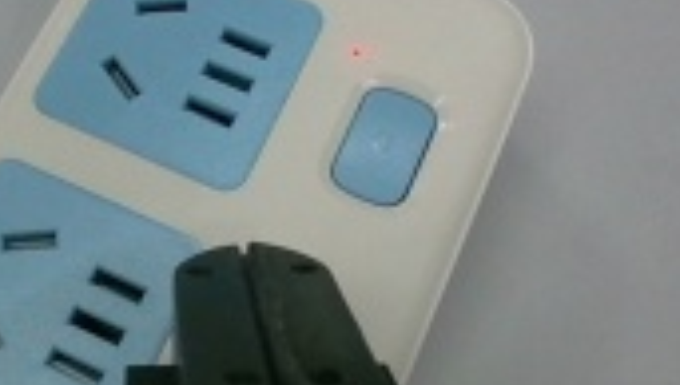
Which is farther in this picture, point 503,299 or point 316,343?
point 503,299

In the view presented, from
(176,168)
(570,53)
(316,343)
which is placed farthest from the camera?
(570,53)

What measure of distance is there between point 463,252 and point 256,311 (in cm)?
7.4

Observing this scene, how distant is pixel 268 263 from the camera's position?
9.4cm

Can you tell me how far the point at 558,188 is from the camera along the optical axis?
163 mm

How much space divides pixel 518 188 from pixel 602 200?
1.4 cm

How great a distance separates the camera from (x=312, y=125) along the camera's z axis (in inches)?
5.03

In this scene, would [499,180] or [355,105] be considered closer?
[355,105]

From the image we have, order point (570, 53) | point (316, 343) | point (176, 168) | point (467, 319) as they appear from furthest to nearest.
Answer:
1. point (570, 53)
2. point (467, 319)
3. point (176, 168)
4. point (316, 343)

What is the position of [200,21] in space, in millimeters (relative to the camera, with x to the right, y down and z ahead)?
(-21, -26, 132)

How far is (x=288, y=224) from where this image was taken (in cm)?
12.2

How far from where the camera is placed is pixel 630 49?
0.175 m

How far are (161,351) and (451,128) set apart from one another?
0.053 m

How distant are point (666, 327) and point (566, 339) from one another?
0.056ft

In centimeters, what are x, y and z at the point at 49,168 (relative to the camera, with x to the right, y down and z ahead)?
(-4.1, -0.4, 11.9)

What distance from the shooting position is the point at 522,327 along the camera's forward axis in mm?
152

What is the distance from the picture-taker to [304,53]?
0.132 metres

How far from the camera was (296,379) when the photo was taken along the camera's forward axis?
0.078 metres

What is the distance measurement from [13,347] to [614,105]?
116 mm

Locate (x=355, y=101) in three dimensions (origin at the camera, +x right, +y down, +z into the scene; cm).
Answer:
(0.2, -1.3, 13.0)

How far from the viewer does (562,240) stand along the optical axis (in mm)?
159

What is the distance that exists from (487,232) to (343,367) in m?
0.082

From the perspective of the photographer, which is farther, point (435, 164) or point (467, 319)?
point (467, 319)
